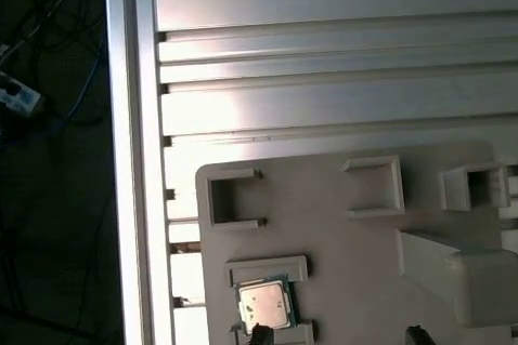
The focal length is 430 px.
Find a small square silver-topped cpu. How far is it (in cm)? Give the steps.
Pixel: (263, 299)
Edge pixels: (240, 309), (289, 301)
Span in the image = √((289 − 240)² + (309 − 301)²) = 50 px
Physical span ≈ 3.4 cm
Depth = focal length × physical span ÷ span in the image = 430 × 3.4 ÷ 50 = 29.2 cm
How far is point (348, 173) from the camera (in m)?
0.309
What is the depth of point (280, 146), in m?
0.317
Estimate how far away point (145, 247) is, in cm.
31.5
